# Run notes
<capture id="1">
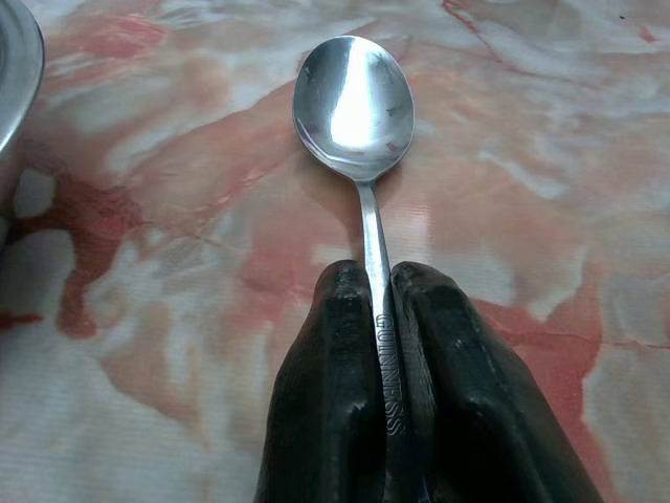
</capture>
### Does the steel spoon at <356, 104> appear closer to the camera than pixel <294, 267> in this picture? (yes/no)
No.

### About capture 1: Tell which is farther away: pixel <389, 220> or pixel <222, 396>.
Pixel <389, 220>.

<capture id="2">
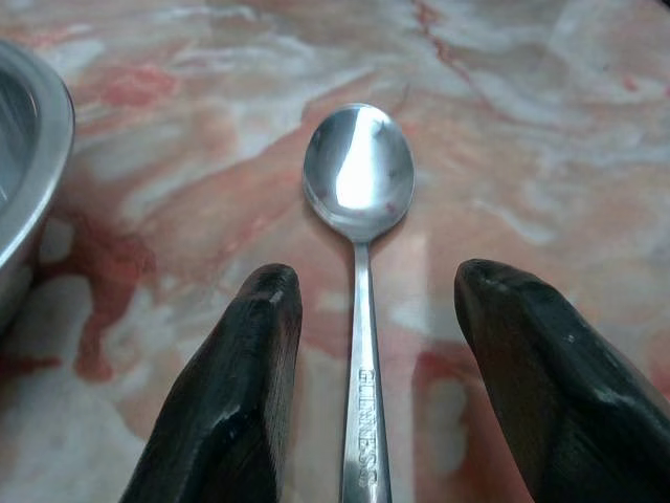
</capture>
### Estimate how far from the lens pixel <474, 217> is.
0.151 m.

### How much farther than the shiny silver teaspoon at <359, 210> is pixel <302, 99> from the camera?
0.061 m.

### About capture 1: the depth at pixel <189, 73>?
0.175 m.

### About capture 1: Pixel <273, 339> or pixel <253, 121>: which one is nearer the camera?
Pixel <273, 339>.

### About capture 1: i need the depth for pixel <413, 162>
0.142 m.

